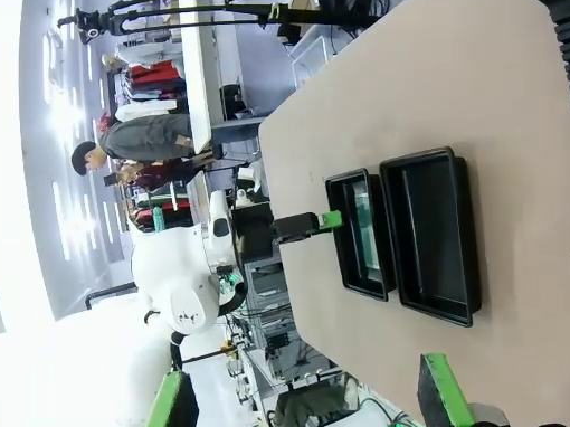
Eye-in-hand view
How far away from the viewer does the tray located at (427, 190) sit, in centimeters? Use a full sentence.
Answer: The camera sees the tray located at (427, 190) at a depth of 46.5cm.
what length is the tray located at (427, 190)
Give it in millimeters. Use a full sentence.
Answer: At full length, the tray located at (427, 190) measures close to 190mm.
